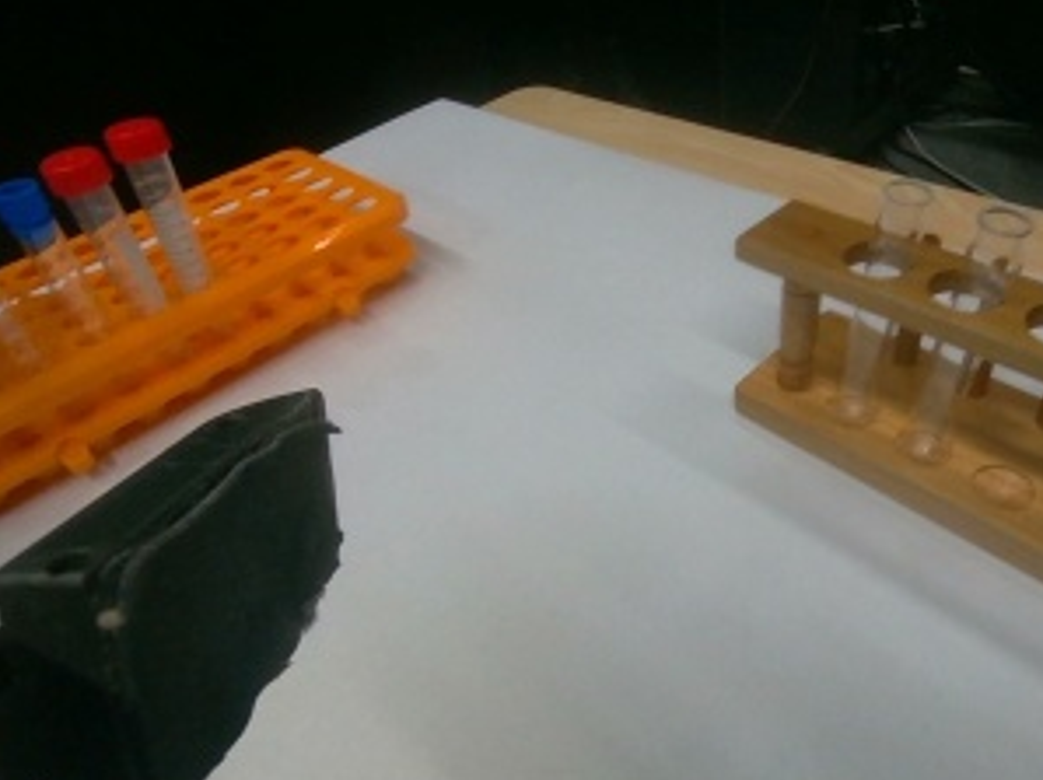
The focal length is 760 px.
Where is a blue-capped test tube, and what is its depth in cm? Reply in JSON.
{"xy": [15, 197], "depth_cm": 27.6}
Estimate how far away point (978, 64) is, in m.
1.91
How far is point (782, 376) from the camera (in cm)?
30.4
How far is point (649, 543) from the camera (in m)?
0.28
